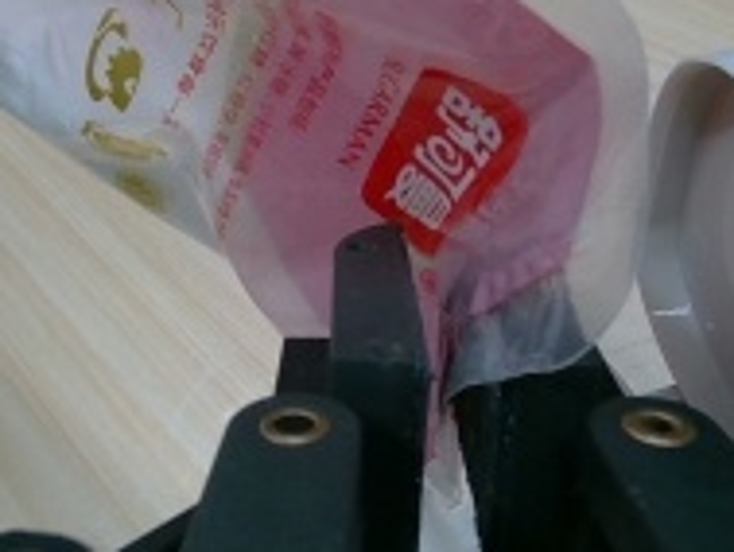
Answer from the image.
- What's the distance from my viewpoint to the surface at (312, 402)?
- 7.5 centimetres
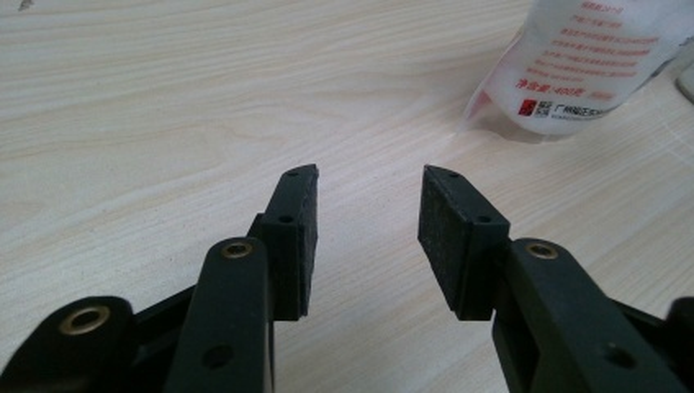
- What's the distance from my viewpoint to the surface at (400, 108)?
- 21.0 centimetres
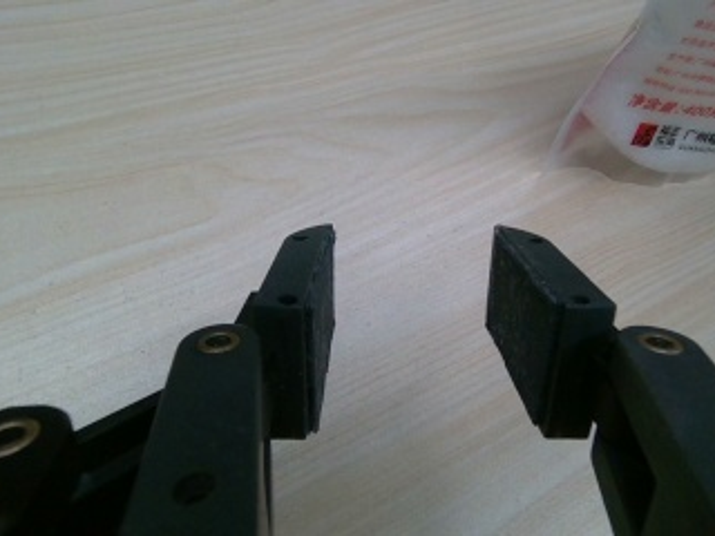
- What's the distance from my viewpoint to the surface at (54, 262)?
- 15.2 centimetres
